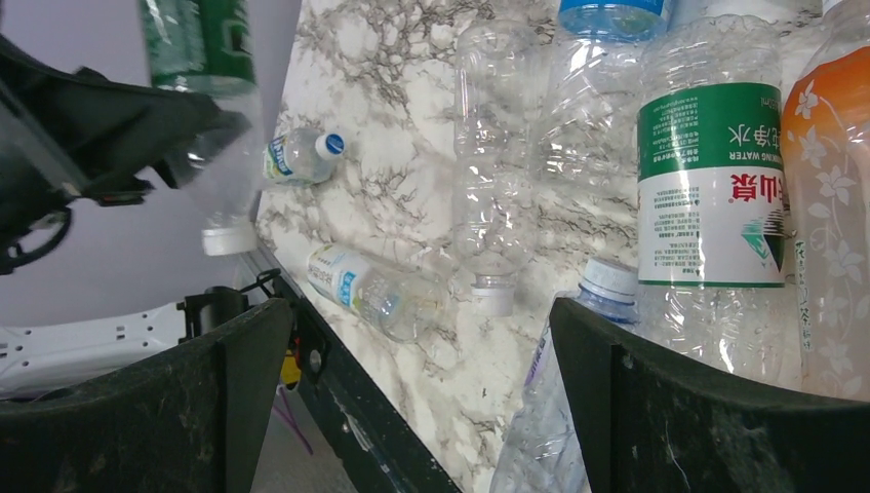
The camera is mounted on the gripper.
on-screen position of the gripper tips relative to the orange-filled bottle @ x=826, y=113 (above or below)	Below
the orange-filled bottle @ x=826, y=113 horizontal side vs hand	Right
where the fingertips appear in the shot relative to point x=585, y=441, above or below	Above
